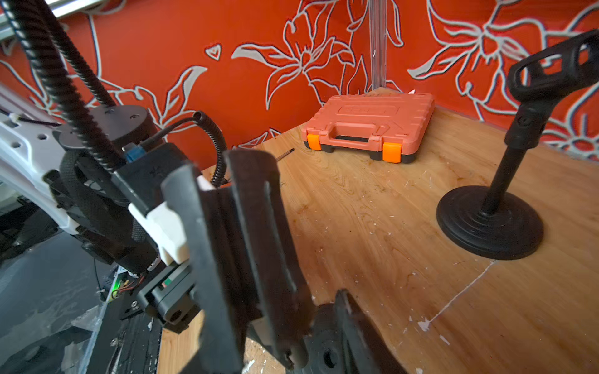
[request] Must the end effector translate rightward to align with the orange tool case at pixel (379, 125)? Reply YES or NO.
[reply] YES
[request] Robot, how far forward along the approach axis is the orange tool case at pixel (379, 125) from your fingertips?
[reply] 39.5cm
